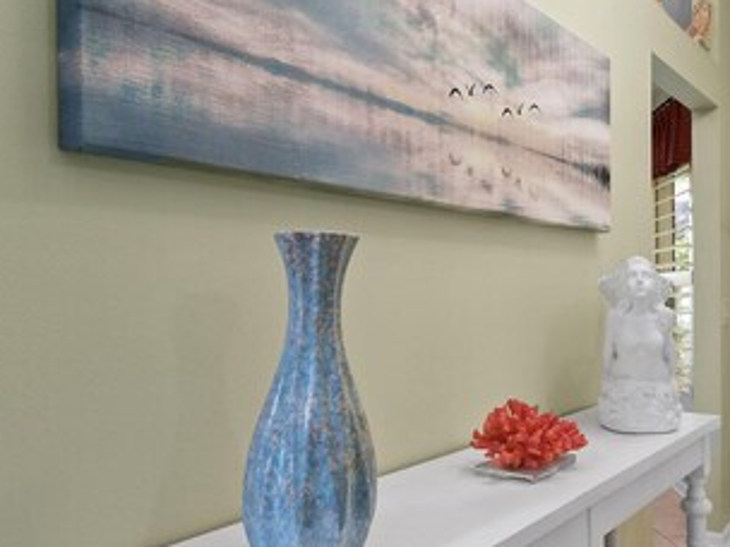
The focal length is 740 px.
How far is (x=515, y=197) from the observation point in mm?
1533

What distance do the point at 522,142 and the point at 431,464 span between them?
0.71m

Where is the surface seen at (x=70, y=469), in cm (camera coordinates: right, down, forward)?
(-32, 22, 85)

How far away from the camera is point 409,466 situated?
128 cm

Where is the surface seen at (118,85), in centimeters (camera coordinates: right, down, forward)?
(-26, -20, 87)

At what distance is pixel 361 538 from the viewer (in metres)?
0.82

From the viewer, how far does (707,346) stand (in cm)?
322

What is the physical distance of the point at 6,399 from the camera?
806 mm

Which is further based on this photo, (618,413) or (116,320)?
(618,413)

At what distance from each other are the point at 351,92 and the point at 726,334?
9.04 feet

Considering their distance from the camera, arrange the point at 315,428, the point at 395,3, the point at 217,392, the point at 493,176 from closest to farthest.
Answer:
1. the point at 315,428
2. the point at 217,392
3. the point at 395,3
4. the point at 493,176

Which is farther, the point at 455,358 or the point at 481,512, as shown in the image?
the point at 455,358

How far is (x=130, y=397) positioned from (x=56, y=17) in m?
0.42

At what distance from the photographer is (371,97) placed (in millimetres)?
1184

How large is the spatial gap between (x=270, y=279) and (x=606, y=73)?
4.14 ft

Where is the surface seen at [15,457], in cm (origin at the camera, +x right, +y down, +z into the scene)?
(-36, 19, 81)

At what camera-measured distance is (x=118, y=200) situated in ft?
2.99

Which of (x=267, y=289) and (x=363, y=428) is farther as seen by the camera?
(x=267, y=289)

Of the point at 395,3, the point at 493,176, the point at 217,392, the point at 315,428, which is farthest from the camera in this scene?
the point at 493,176

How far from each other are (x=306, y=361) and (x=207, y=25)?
437 millimetres

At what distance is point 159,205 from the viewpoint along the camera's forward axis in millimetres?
949

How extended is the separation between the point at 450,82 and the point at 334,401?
752 millimetres

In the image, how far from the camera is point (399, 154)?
124 centimetres
